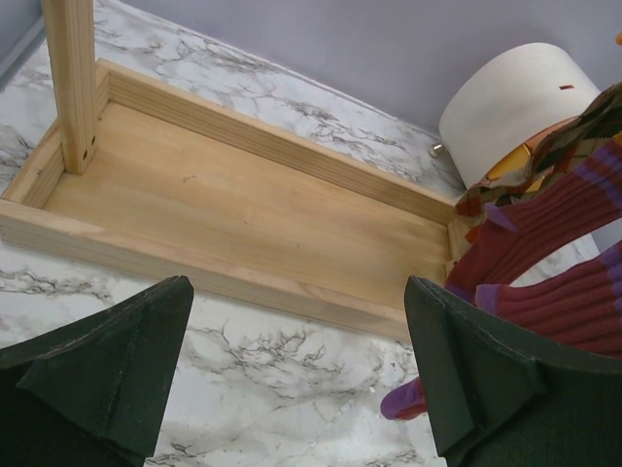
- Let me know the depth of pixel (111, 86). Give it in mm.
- 463 mm
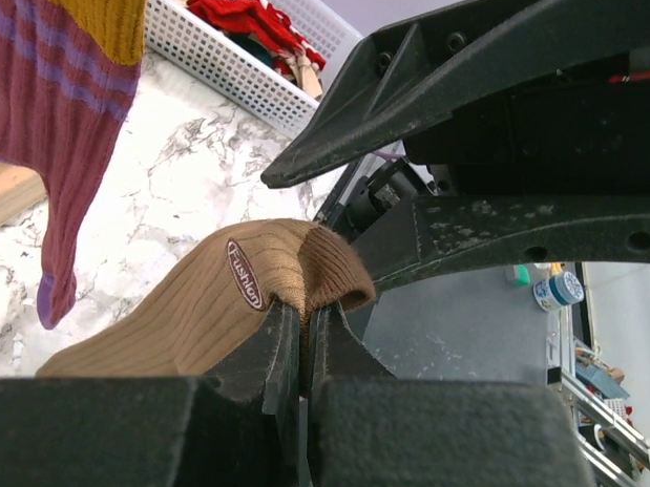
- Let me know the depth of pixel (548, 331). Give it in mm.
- 820 mm
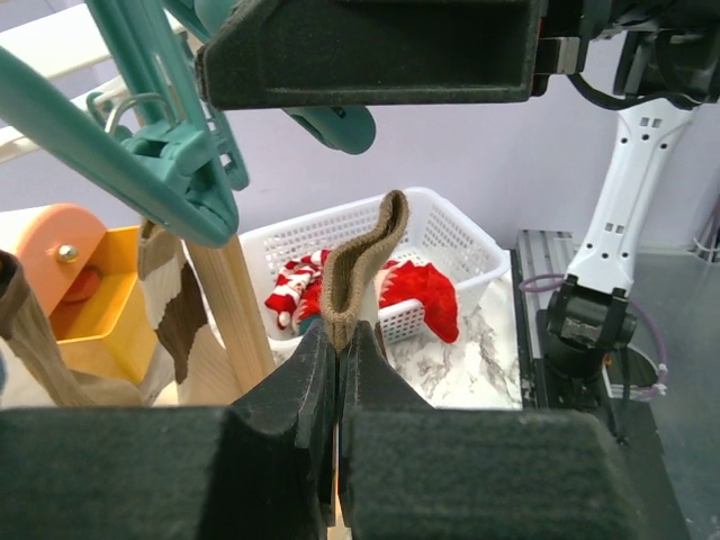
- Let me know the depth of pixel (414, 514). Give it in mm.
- 30 mm
